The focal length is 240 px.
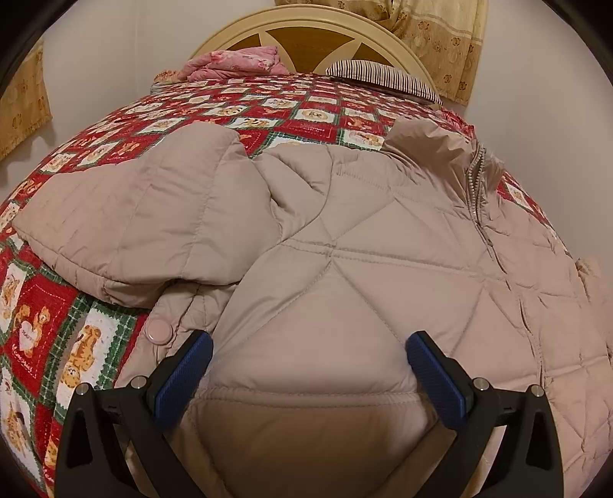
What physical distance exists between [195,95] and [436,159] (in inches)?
29.25

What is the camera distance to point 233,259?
115 mm

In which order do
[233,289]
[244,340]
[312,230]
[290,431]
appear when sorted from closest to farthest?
[290,431]
[244,340]
[233,289]
[312,230]

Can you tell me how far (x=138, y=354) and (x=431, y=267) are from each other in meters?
0.172

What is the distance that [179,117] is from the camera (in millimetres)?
352

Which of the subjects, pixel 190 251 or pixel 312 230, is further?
pixel 312 230

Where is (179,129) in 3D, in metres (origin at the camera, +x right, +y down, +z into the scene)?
(-0.113, -0.117, 0.158)

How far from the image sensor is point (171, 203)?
4.54 inches

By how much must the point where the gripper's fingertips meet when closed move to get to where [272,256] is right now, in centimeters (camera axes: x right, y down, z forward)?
(-1.9, -3.9, -0.7)

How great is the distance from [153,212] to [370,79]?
1283mm

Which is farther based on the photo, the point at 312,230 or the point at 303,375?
the point at 312,230

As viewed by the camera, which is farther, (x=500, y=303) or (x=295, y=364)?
(x=500, y=303)

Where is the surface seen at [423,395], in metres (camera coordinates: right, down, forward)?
(0.049, 0.056, 0.081)

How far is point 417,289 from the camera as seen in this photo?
122 millimetres

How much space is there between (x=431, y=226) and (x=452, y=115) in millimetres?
1600

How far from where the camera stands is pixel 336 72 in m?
0.908

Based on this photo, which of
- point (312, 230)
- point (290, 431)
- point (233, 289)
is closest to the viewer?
point (290, 431)

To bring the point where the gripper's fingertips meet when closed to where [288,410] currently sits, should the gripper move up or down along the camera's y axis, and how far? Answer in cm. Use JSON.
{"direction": "down", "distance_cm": 1.8}

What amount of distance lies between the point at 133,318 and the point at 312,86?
3.193 feet

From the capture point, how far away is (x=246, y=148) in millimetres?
262

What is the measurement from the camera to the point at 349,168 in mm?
202

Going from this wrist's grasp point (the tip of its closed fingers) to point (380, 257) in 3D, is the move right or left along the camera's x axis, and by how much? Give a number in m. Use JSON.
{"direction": "right", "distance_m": 0.041}

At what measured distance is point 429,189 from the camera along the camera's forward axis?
0.729 ft

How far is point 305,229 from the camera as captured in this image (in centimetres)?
14.0

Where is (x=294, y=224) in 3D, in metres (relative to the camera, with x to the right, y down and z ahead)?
(-0.009, -0.024, 0.140)

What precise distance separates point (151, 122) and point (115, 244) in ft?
1.382

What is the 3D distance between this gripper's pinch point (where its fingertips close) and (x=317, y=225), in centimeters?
6.0
